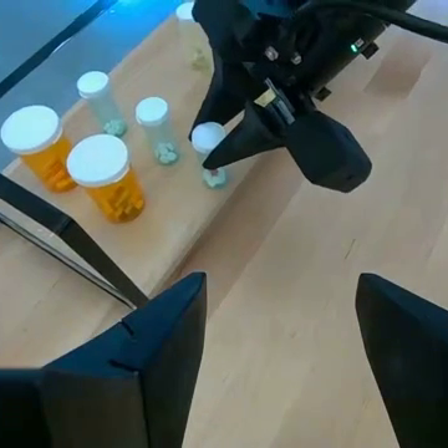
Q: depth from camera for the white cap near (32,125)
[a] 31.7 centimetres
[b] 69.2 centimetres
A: a
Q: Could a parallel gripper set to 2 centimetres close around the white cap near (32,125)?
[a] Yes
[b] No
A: b
